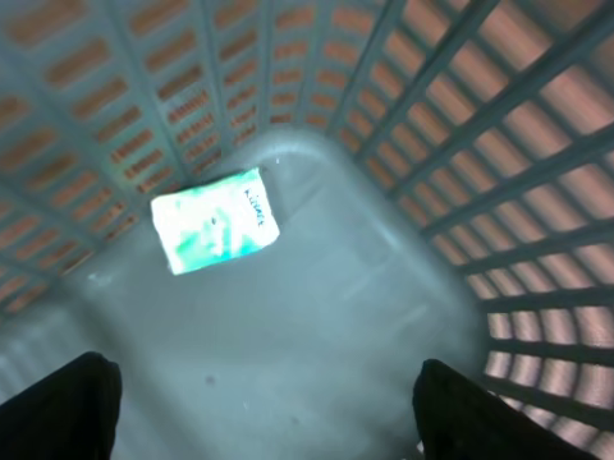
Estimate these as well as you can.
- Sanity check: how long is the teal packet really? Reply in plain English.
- At its longest, the teal packet measures roughly 3 in.
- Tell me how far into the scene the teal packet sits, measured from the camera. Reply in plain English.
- The teal packet appears at a camera distance of 11 in.
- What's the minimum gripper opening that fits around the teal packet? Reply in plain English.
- The real width of the teal packet is roughly 2 in.
